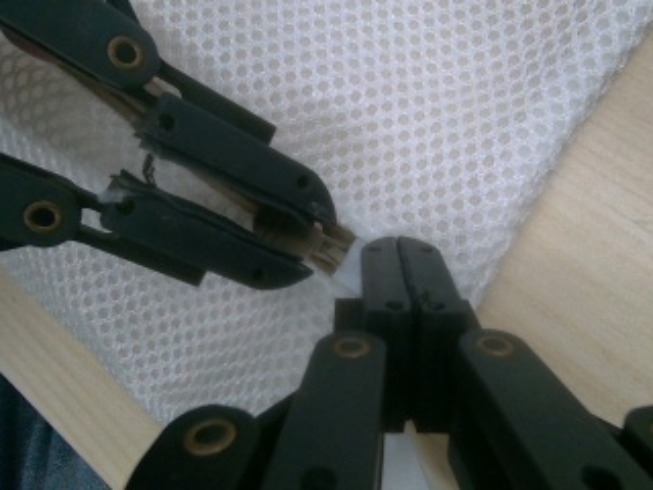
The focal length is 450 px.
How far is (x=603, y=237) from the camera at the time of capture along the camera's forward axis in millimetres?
101

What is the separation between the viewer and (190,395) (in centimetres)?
12.0

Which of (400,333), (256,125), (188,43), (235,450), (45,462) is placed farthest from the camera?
(45,462)

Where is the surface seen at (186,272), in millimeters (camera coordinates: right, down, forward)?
(-29, 6, 94)

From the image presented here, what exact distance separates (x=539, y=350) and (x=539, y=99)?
2.39 inches

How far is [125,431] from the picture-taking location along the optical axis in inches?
5.20

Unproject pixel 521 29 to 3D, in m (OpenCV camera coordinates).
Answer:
(0.048, -0.053, 0.105)

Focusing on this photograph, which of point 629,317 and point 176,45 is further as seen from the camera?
point 176,45

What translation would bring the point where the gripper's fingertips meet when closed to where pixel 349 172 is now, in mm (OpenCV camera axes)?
(-10, -25, 4)

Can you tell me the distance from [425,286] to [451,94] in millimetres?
60

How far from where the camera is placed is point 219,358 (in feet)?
0.390

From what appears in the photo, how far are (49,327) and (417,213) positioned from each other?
118 mm

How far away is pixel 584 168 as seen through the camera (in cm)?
10.3

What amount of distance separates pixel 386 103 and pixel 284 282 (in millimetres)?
55

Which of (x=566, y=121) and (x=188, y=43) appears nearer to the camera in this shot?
(x=566, y=121)

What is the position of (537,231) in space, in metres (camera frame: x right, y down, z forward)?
(0.052, -0.003, 0.106)

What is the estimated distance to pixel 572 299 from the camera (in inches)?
4.04

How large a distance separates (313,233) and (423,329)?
4.4 centimetres

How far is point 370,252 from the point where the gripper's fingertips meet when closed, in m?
0.024

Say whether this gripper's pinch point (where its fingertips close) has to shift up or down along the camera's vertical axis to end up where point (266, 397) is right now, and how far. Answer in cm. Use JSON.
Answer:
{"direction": "down", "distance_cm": 3.0}

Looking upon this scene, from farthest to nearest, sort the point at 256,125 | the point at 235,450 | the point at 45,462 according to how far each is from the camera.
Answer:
the point at 45,462 → the point at 256,125 → the point at 235,450

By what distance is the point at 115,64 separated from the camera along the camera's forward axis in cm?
8.3

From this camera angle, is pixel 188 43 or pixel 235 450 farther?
pixel 188 43

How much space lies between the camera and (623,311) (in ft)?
0.325

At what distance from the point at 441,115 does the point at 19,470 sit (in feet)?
0.735

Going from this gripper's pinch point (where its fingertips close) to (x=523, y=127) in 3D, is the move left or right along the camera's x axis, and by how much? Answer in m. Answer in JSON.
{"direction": "right", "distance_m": 0.031}

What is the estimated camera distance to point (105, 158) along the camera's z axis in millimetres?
134
